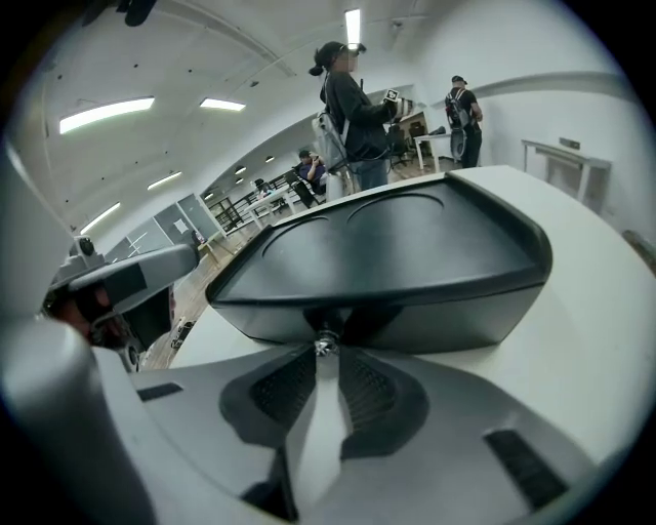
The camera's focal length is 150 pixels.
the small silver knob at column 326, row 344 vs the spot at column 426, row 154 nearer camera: The small silver knob at column 326, row 344.
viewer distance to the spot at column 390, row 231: 4 in.
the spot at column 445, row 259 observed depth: 3 in.
